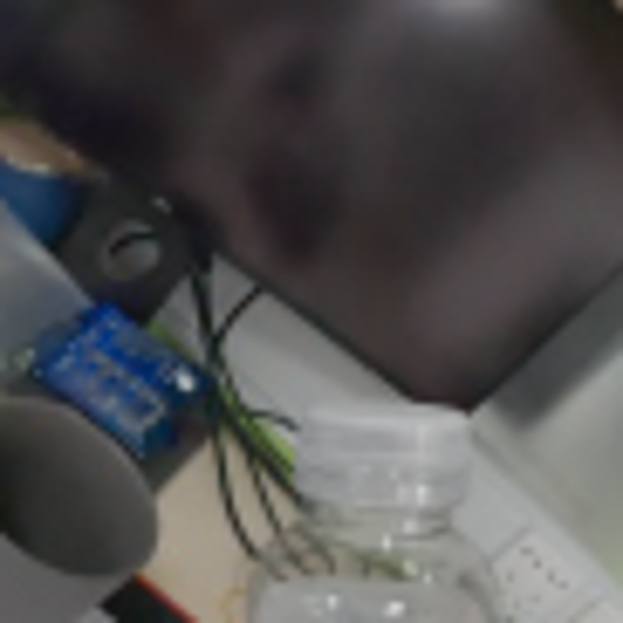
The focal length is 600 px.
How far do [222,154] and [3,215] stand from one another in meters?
0.182

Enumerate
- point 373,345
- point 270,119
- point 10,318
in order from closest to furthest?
point 10,318 < point 270,119 < point 373,345

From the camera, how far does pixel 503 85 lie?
369 mm

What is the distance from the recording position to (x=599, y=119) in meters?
0.374

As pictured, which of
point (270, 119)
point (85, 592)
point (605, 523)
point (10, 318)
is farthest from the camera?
point (605, 523)

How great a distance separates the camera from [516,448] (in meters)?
0.513

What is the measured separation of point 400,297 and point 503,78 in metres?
0.172

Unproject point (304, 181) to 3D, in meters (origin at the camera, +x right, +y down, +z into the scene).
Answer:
(-0.005, -0.087, 0.392)

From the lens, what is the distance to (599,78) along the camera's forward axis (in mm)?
364

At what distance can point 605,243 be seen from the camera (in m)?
0.407

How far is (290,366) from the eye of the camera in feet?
1.732

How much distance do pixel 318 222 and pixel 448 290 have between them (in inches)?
4.12

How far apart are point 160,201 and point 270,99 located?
0.099 meters

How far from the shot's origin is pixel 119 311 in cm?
47.8

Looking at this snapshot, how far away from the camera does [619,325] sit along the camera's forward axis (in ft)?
1.576

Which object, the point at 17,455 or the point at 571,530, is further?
the point at 571,530

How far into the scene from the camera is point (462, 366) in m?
0.442

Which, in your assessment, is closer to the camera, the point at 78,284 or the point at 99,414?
the point at 99,414

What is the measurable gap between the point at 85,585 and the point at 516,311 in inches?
13.88

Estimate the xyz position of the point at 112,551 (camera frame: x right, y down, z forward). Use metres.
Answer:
(-0.087, 0.098, 0.230)

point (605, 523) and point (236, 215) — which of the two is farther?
point (605, 523)

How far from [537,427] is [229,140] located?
35.9cm

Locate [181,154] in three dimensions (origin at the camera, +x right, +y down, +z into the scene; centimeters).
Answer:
(-8.6, -10.7, 38.2)
